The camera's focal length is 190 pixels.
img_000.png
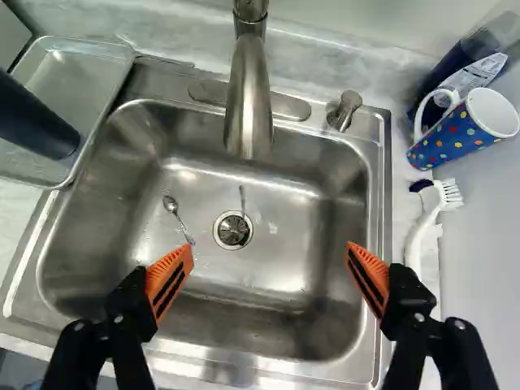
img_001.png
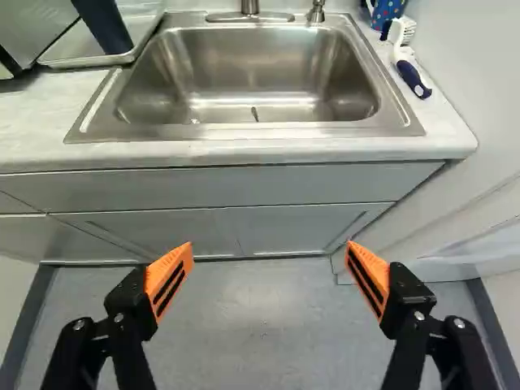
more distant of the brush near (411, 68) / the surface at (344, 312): surface at (344, 312)
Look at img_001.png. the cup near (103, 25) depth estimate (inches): 15.5
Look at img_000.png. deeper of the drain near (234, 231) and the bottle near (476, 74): drain
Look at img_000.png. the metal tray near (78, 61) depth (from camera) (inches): 16.0
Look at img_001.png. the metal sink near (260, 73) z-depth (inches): 25.0
